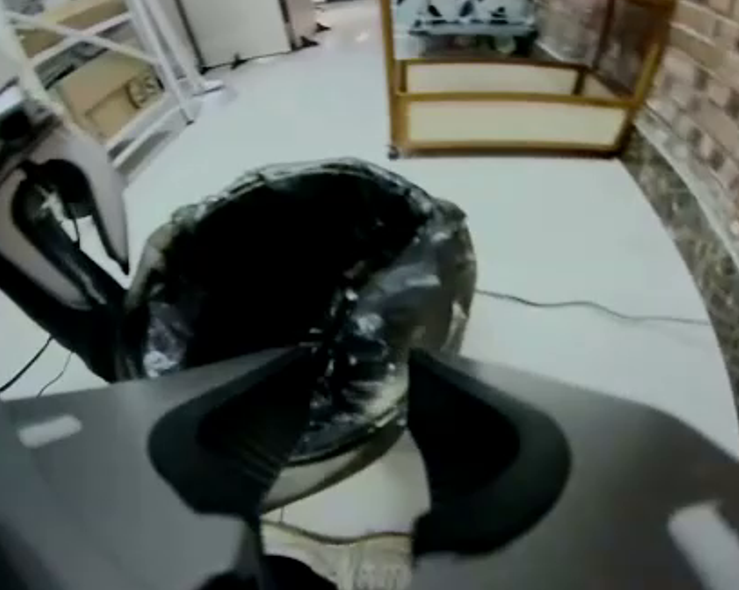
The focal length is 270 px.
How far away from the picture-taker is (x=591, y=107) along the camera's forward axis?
17.87 inches

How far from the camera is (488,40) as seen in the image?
3.392 feet

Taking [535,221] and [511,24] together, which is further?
[511,24]

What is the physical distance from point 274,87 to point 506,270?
1.404 metres

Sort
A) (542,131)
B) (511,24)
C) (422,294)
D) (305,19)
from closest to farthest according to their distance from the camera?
1. (422,294)
2. (542,131)
3. (511,24)
4. (305,19)

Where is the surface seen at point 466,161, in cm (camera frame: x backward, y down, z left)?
(-64.0, -34.0, -26.3)

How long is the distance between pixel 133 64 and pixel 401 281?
4.631ft

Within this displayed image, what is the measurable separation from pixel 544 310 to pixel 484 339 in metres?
0.124

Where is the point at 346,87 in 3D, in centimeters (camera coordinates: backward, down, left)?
(-96.5, -89.9, 9.6)

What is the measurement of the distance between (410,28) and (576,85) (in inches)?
32.86

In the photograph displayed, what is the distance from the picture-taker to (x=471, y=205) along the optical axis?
1.875 ft

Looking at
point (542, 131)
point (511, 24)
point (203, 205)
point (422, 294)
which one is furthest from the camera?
point (511, 24)

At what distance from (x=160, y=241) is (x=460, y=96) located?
0.633 m

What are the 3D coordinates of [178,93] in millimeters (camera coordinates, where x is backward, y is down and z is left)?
(-880, -897, 922)

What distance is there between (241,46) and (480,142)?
209.2 centimetres

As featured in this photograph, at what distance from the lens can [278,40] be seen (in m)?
1.337

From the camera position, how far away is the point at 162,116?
872 millimetres

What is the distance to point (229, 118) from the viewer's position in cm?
97.3

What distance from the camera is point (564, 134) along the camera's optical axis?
53.5 centimetres

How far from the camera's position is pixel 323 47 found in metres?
1.411

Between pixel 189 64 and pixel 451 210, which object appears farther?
pixel 189 64

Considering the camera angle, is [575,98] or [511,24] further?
[511,24]

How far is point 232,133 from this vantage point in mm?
890
